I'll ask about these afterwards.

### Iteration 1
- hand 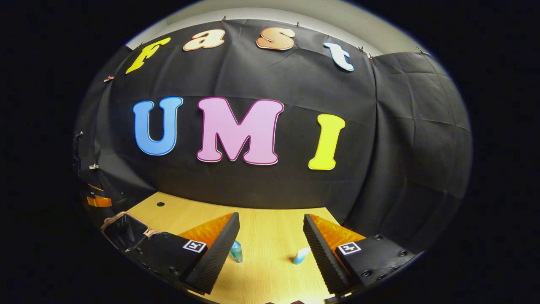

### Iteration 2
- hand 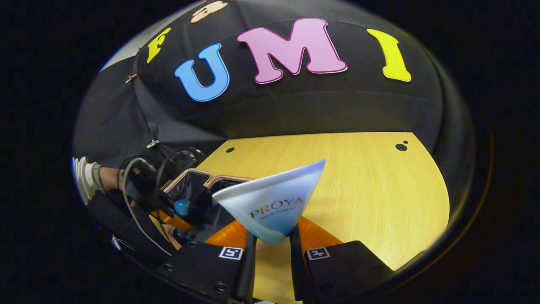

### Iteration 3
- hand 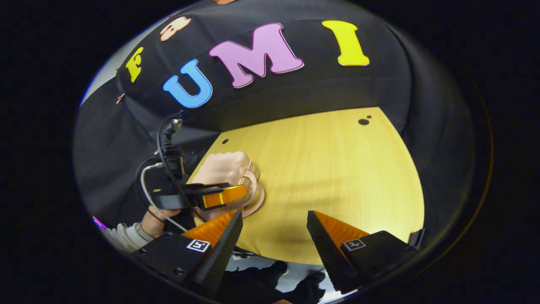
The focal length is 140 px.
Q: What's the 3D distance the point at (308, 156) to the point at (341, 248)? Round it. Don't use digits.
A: forty-seven centimetres
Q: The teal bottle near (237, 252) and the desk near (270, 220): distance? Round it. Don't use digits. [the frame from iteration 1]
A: thirty-four centimetres
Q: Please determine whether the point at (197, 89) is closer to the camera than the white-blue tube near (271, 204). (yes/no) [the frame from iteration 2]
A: no
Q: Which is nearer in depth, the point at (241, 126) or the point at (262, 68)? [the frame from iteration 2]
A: the point at (262, 68)
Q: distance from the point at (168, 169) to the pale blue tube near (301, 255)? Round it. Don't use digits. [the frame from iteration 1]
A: seventy-two centimetres
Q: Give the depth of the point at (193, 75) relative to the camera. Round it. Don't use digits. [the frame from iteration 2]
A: forty-seven centimetres
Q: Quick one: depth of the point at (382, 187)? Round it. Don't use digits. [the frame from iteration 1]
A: fifty-eight centimetres
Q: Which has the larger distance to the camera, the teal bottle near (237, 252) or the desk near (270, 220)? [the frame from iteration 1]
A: the desk
